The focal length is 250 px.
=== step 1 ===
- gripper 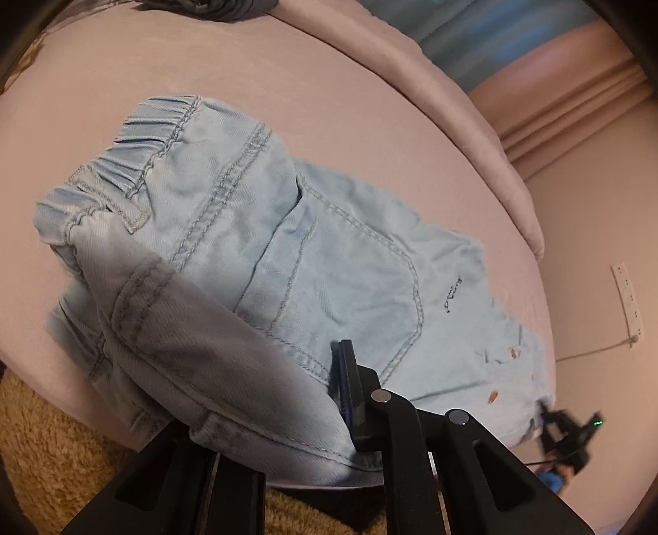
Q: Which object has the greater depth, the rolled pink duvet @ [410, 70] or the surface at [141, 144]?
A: The rolled pink duvet @ [410, 70].
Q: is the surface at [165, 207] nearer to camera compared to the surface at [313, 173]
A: Yes.
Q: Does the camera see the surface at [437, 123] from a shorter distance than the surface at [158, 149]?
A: No.
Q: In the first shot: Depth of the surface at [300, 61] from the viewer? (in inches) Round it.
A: About 9in.
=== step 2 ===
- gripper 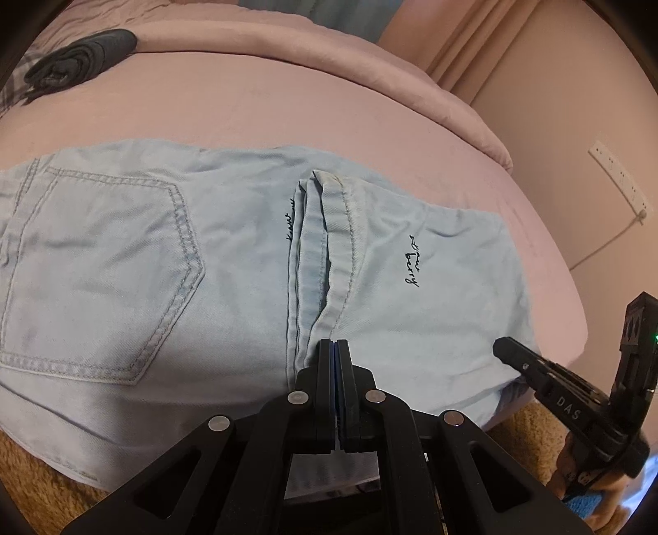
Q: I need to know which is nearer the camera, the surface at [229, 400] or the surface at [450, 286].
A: The surface at [229, 400].
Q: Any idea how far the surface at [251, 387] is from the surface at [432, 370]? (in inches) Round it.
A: About 4in.
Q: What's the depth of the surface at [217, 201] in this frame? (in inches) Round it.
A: About 5in.
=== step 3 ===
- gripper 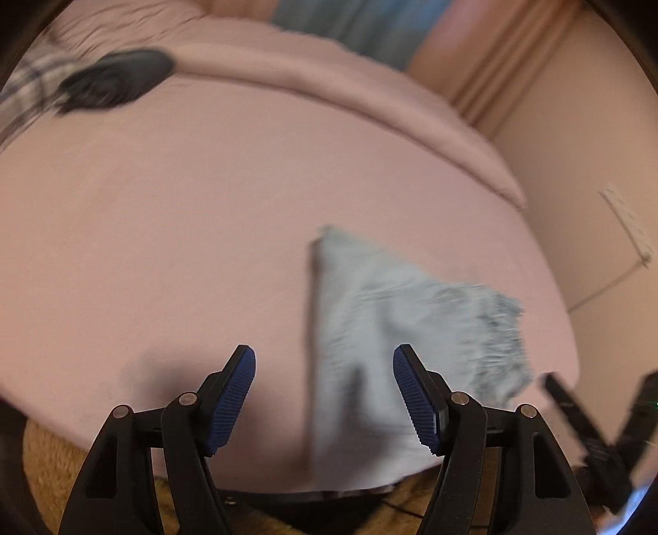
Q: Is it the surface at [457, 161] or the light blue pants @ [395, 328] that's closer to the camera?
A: The light blue pants @ [395, 328].
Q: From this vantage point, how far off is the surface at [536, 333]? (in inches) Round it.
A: About 14in.
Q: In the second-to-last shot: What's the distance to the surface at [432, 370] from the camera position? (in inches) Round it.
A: About 5in.
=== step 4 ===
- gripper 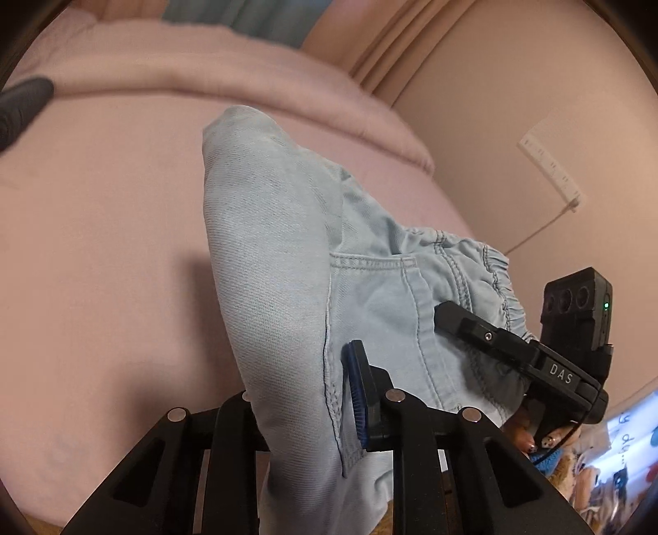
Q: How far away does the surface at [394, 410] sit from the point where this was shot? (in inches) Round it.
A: About 3in.
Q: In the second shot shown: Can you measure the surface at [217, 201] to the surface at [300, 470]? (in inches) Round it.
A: About 6in.
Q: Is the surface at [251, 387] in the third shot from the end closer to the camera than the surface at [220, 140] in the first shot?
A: Yes.
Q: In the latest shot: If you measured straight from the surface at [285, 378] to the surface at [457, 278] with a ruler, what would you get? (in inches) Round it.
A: About 7in.
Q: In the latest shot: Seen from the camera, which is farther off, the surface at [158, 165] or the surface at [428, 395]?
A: The surface at [158, 165].
